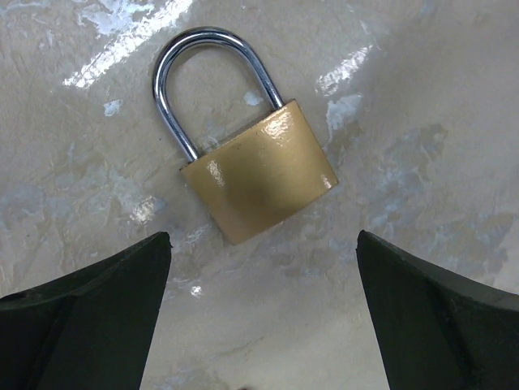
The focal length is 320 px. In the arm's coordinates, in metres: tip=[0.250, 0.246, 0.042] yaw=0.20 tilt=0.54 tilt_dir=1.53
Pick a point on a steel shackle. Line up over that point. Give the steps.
Steel shackle: pixel (200, 36)
Going straight down, the gripper lands at: (258, 223)
Gap right in the image ≈ -0.024 m
Gap up in the image ≈ 0.089 m
Image right, in the arm's axes = (cos(yaw), sin(yaw)) = (cos(0.20), sin(0.20)) = (0.980, 0.199)
Image up, in the arm's axes = (-sin(yaw), cos(yaw)) = (-0.199, 0.980)
Move = gap right · image right + gap up · image up = -0.024 · (0.980, 0.199) + 0.089 · (-0.199, 0.980) = (-0.041, 0.082) m
Goal = tip + move = (0.250, 0.246) + (-0.041, 0.082) = (0.209, 0.328) m
Distance to move = √((-0.041)² + 0.082²) = 0.092 m
Lined up already (within 0.02 m)? 0.092 ≥ 0.02, so no
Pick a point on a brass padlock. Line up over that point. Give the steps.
Brass padlock: pixel (272, 170)
Going straight down, the gripper lands at: (258, 223)
Gap right in the image ≈ 0.008 m
Gap up in the image ≈ 0.028 m
Image right, in the arm's axes = (cos(yaw), sin(yaw)) = (cos(0.20), sin(0.20)) = (0.980, 0.199)
Image up, in the arm's axes = (-sin(yaw), cos(yaw)) = (-0.199, 0.980)
Move = gap right · image right + gap up · image up = 0.008 · (0.980, 0.199) + 0.028 · (-0.199, 0.980) = (0.002, 0.029) m
Goal = tip + move = (0.250, 0.246) + (0.002, 0.029) = (0.252, 0.275) m
Distance to move = √(0.002² + 0.029²) = 0.029 m
Lined up already (within 0.02 m)? 0.029 ≥ 0.02, so no
